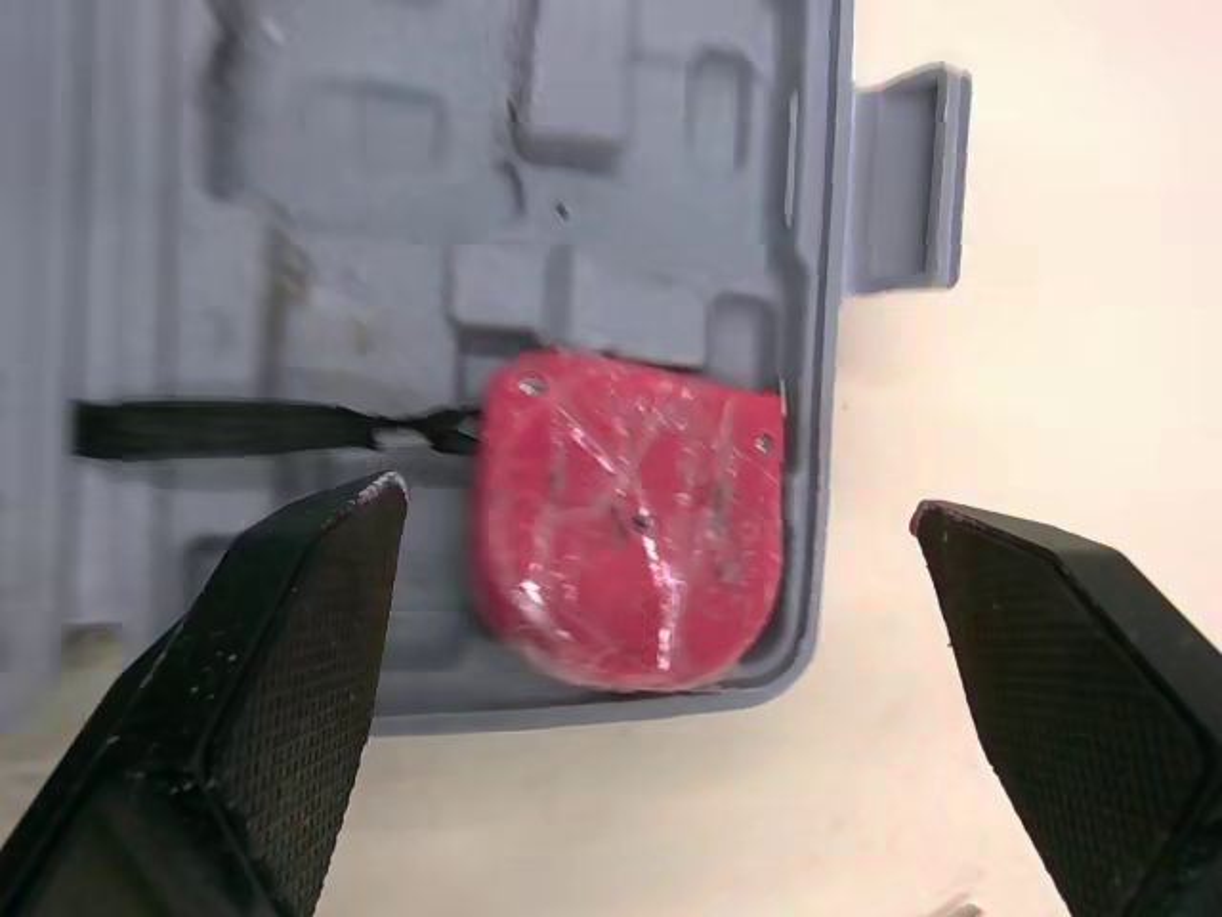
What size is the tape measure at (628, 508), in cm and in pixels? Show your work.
Physical span ≈ 5.7 cm
Edges: (607, 689), (646, 365)
Span in the image = √((646 − 607)² + (689 − 365)²) = 326 px
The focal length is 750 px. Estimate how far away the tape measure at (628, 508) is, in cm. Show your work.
Distance = focal length × physical span ÷ span in the image = 750 × 5.7 ÷ 326 = 13.1 cm
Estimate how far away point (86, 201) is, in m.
0.105
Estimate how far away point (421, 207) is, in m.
0.132
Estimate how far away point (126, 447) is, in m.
0.106
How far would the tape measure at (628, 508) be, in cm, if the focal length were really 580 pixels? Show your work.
Distance = focal length × physical span ÷ span in the image = 580 × 5.7 ÷ 326 = 10.1 cm
